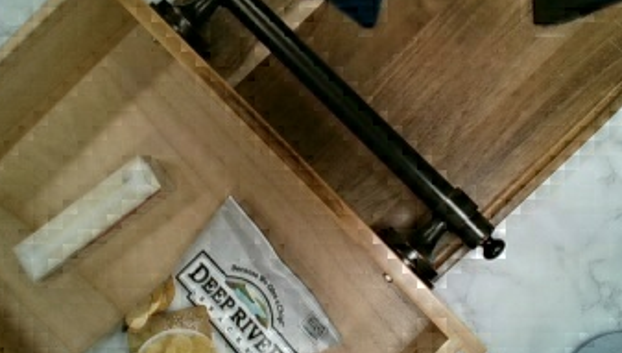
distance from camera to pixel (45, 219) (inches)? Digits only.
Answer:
18.2
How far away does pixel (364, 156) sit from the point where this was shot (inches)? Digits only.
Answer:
17.6
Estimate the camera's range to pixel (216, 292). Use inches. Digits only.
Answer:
16.1
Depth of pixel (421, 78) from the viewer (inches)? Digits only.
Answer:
17.6
